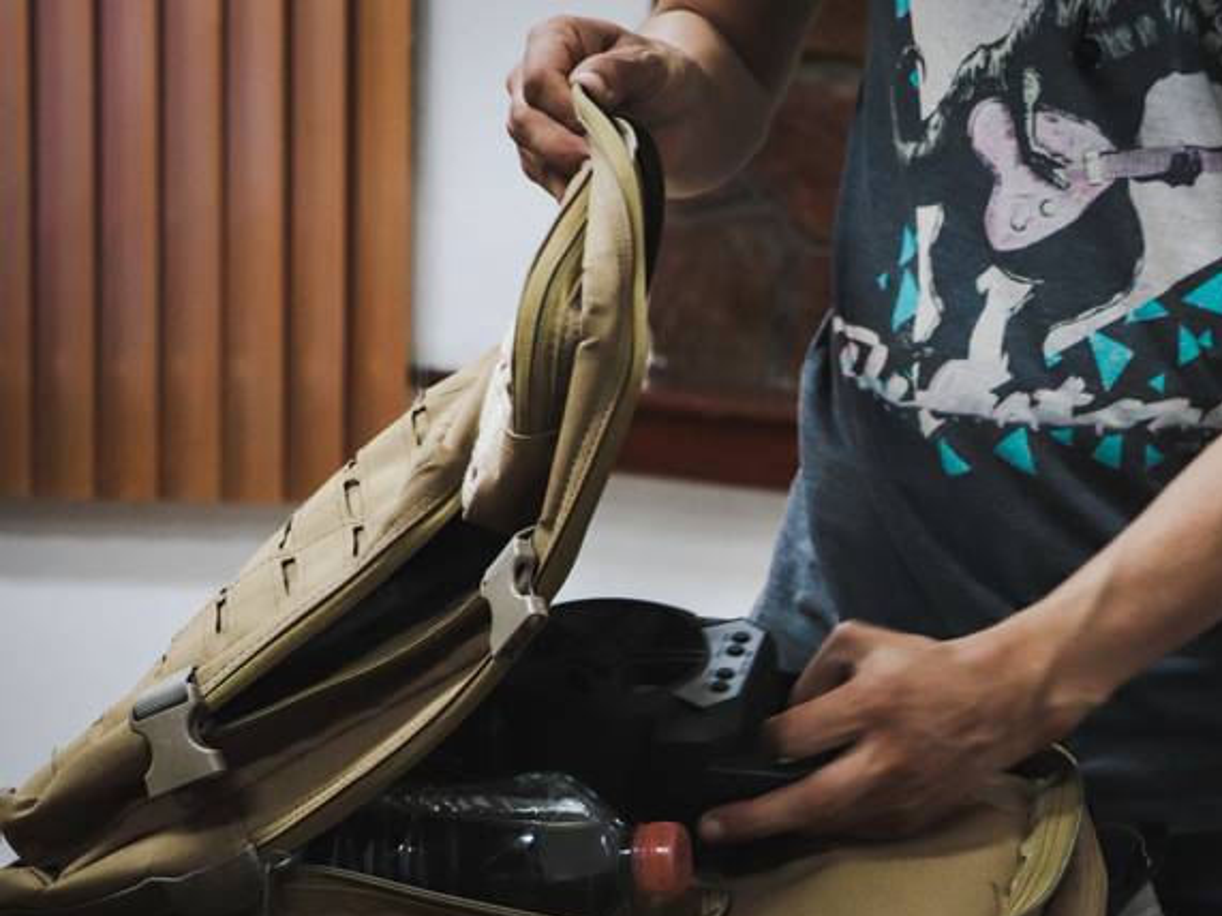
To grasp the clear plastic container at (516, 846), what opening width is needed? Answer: 0.07 meters
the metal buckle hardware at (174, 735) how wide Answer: 0.04 meters
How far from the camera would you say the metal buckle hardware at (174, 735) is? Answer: 1.58 meters
